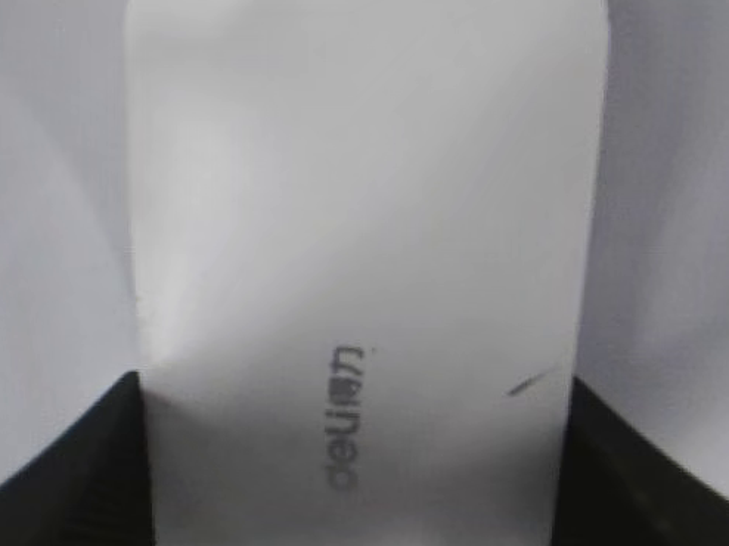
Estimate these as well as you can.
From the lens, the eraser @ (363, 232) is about 0.092 meters away.
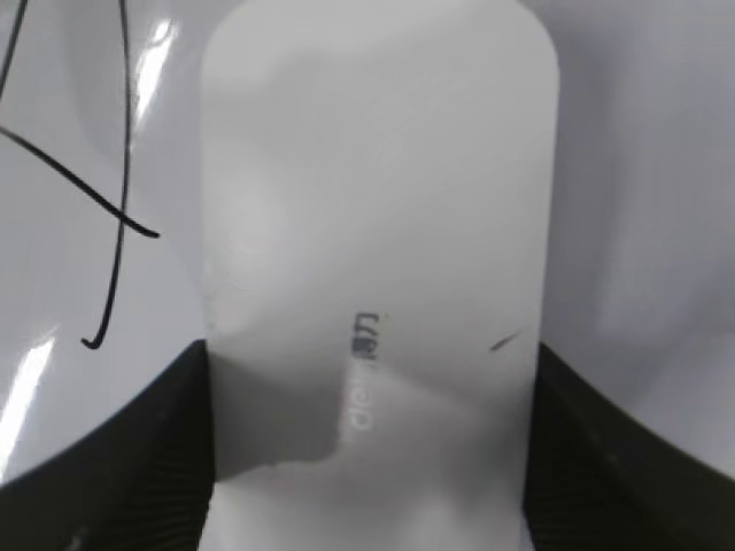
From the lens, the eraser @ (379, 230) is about 0.093 meters away.
